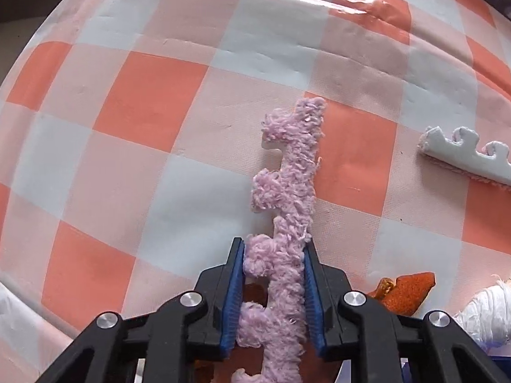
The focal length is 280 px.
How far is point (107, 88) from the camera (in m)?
0.140
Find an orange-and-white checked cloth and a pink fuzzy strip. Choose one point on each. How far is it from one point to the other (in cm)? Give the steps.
Orange-and-white checked cloth: pixel (116, 158), depth ≈ 13.2 cm
Pink fuzzy strip: pixel (277, 327), depth ≈ 9.4 cm
Difference in the image plane ≈ 10.9 cm
Depth difference = 13.2 − 9.4 = 3.8 cm
Distance = √(difference in the image plane² + depth difference²) = √(10.9² + 3.8²) = 11.5 cm
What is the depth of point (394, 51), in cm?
14.9
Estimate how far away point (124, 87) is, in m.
0.141
